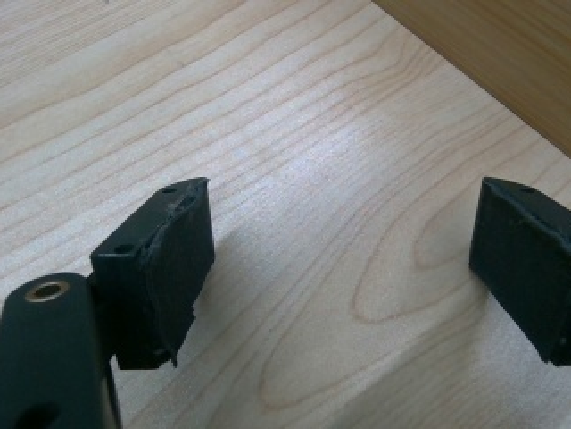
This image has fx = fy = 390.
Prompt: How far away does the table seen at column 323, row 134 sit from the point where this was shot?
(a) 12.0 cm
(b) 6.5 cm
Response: (a)

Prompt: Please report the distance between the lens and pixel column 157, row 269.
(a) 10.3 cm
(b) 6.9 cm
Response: (b)

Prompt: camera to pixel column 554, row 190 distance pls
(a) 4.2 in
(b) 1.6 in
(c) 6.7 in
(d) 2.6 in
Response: (a)

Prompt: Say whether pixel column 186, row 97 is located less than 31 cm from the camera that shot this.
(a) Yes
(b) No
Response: (a)

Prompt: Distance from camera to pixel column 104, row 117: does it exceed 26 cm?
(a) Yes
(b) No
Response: (b)

